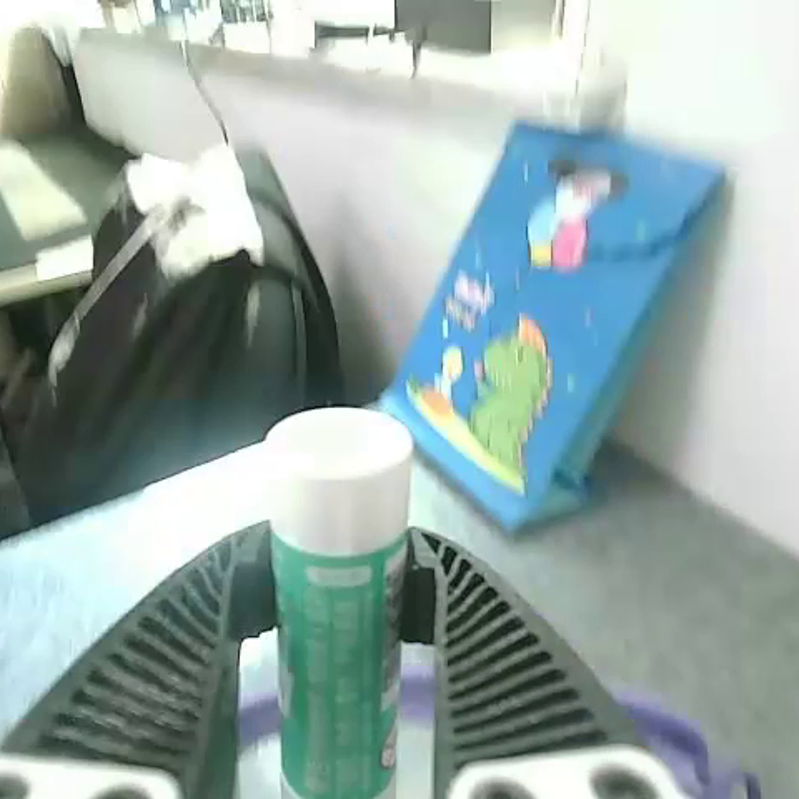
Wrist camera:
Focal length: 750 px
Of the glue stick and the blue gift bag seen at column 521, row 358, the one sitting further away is the blue gift bag.
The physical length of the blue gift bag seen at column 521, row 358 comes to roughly 26.9 cm.
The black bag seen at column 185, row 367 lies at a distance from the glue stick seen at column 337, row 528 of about 71.5 cm.
